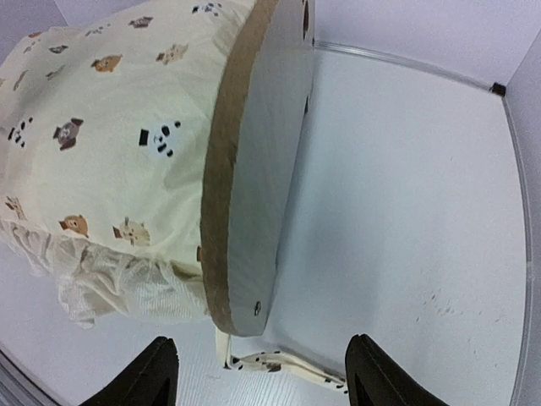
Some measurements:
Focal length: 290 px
Need the camera-distance difference: point (x=38, y=345) minus point (x=92, y=238). Answer in mm. A rough figure will do. Don't use digits.
eighty-three millimetres

How far is point (x=92, y=238) to point (x=358, y=368)? Answer in mm. A rough figure will do. Don't use digits.
two hundred thirty millimetres

How far is point (x=146, y=28) from me, looking through this camera? Answer in mm. A rough figure will do. Don't use digits.
two hundred sixty-one millimetres

Where along the depth axis is point (x=334, y=231), counting from the camera? Answer in mm. A rough figure will do. Don't use digits.
three hundred forty-five millimetres

Quick one: how much further out is point (x=106, y=325) than point (x=358, y=368)? Answer in mm. A rough figure will do. Don't use digits.
two hundred thirty-four millimetres

